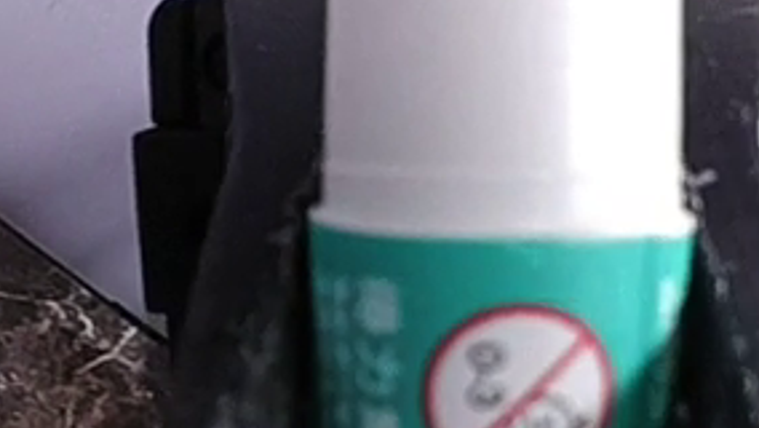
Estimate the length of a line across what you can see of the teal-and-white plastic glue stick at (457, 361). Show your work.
Physical size ≈ 2.0 cm
Edge pixels: (319, 361), (669, 361)
Apparent size = 669 - 319 = 350 px
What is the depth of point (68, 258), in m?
0.705
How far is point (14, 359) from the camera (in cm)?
54.1
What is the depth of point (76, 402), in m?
0.557
